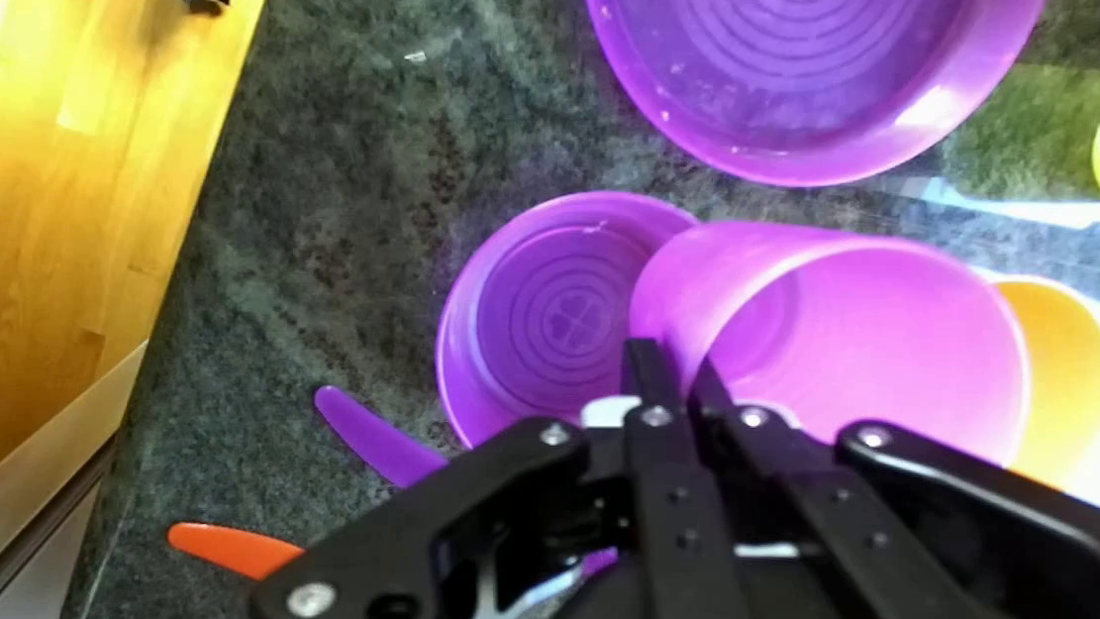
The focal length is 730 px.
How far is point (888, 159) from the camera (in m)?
0.289
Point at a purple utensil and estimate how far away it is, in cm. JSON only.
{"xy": [379, 440], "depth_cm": 31.0}
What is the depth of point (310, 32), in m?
0.266
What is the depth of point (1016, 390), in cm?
16.3
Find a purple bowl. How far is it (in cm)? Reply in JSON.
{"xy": [548, 325], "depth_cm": 30.6}
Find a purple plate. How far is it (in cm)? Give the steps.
Location: (799, 34)
Edges: (613, 70), (1007, 70)
Size in pixels = 1007 - 613 = 394 px
Physical size ≈ 15.8 cm
Distance = focal length * physical size / size in pixels = 730 * 15.8 / 394 = 29.3 cm
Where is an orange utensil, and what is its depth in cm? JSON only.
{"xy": [231, 548], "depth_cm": 31.5}
